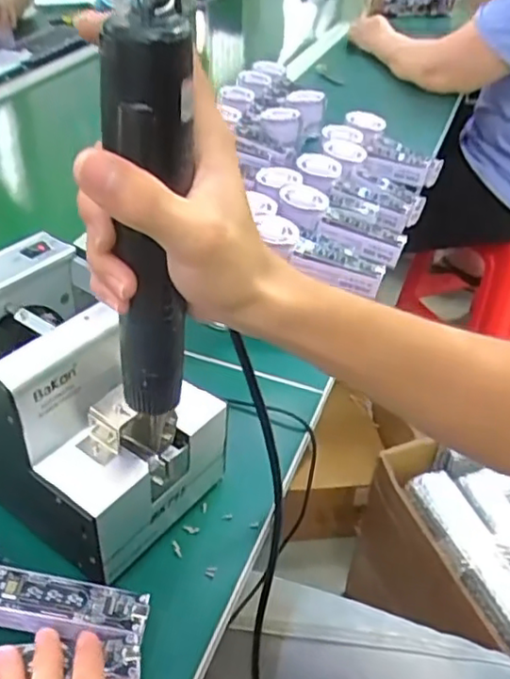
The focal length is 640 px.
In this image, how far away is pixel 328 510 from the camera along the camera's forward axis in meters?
1.278

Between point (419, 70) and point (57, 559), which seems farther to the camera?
point (419, 70)

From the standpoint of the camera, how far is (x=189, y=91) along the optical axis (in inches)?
10.26

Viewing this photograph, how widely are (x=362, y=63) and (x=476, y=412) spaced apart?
3.998 ft

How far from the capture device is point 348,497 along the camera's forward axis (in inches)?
49.44

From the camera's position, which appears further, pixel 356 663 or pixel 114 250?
pixel 356 663

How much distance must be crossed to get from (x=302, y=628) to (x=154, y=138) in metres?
0.474

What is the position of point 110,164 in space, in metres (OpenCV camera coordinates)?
(-0.055, -0.067, 0.245)

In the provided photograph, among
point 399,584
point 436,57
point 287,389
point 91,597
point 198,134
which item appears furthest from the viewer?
point 436,57

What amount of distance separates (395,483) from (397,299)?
1081 millimetres

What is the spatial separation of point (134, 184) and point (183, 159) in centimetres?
3.3

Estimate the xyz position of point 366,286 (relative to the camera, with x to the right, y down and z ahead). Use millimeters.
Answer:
(113, -53, 670)

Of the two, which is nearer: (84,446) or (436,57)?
(84,446)

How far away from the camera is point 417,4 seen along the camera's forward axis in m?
1.772

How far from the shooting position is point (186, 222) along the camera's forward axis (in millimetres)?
264

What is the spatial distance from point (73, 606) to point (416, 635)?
0.339m

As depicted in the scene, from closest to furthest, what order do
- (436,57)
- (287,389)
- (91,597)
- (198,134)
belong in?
(198,134) → (91,597) → (287,389) → (436,57)

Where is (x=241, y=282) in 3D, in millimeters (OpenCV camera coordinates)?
(-6, -26, 294)

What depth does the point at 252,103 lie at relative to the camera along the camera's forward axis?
3.369 feet

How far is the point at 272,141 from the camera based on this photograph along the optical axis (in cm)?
95.8

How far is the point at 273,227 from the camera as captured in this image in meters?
0.675

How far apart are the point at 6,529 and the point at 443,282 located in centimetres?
170.5

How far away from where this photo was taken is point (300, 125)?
39.04 inches
